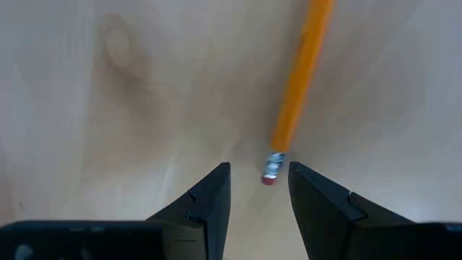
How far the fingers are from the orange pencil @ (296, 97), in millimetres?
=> 40
